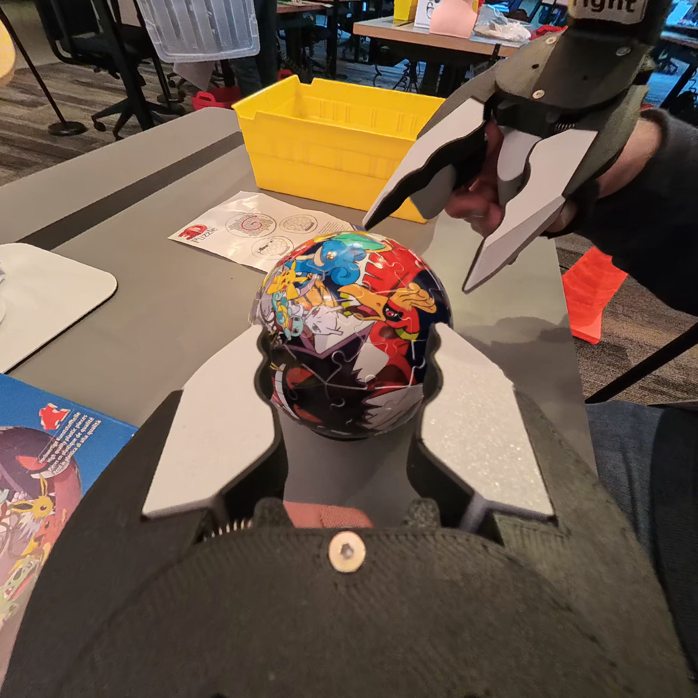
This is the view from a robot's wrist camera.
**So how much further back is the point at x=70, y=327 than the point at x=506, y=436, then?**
Around 7.6 in, I think.

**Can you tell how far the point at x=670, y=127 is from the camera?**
8.1 in, roughly.

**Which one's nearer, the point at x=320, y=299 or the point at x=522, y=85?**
Should be the point at x=320, y=299.

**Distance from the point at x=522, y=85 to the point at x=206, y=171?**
~18.7 in

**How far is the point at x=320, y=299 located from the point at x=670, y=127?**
They're about 11.1 in apart.

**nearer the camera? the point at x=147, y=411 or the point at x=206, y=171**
The nearer one is the point at x=147, y=411.

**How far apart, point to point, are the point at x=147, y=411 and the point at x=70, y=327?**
Around 5.1 in.

